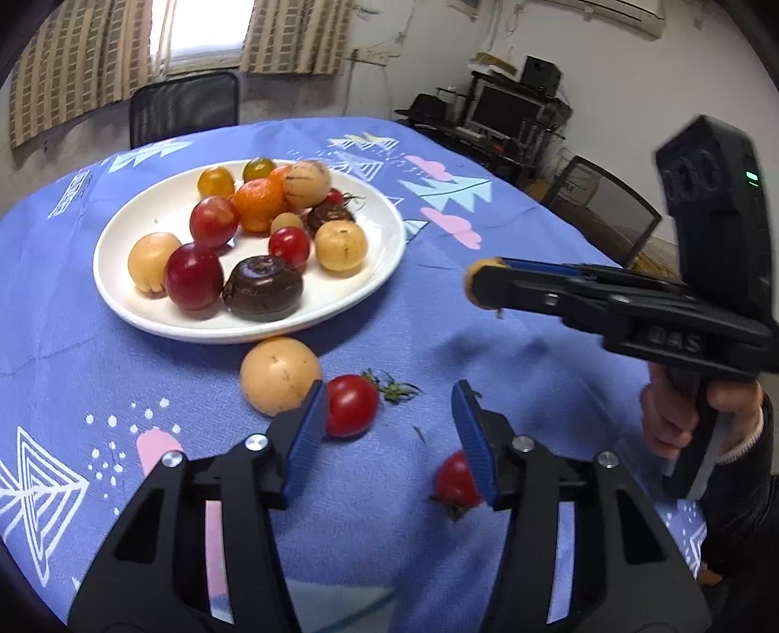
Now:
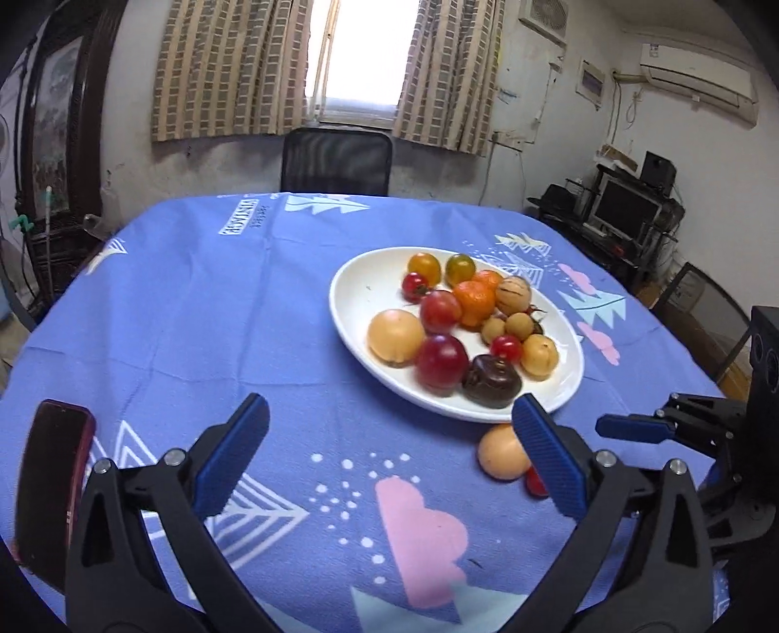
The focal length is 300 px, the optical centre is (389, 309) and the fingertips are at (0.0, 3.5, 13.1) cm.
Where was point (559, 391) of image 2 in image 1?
[366, 283]
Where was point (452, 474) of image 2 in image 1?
[214, 417]
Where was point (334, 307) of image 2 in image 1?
[98, 250]
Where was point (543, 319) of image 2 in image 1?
[362, 207]
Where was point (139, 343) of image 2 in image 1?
out of view
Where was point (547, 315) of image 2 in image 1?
[366, 201]
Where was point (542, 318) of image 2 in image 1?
[361, 206]
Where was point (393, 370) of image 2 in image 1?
[154, 302]
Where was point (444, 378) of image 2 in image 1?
[193, 295]
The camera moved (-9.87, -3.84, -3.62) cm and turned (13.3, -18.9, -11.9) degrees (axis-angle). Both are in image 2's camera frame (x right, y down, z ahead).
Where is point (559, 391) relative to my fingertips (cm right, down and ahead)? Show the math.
Same point in image 1: (366, 283)
Lens distortion: too large to triangulate
Depth by eye ≈ 21.8 cm
Right of the camera ≈ 14.4 cm
Down from the camera ≈ 7.0 cm
From the fingertips = (right, down, depth) − fingertips = (14.4, 7.0, 21.8) − (0.0, 3.5, 13.1) = (14.4, 3.5, 8.7) cm
Would closing now pinch that exact spot? no
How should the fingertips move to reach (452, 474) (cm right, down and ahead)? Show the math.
Same point in image 1: (214, 417)
Lens distortion: too large to triangulate
Depth by eye ≈ 17.3 cm
Right of the camera ≈ 4.1 cm
Down from the camera ≈ 10.9 cm
From the fingertips = (right, down, depth) − fingertips = (4.1, 10.9, 17.3) − (0.0, 3.5, 13.1) = (4.1, 7.4, 4.2) cm
Would closing now pinch that exact spot? no
